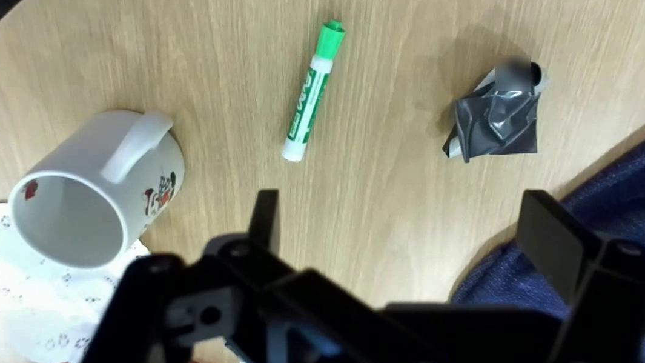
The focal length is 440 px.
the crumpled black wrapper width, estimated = 6.0 cm
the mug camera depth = 31.5 cm
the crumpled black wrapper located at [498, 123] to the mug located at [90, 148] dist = 29.4 cm
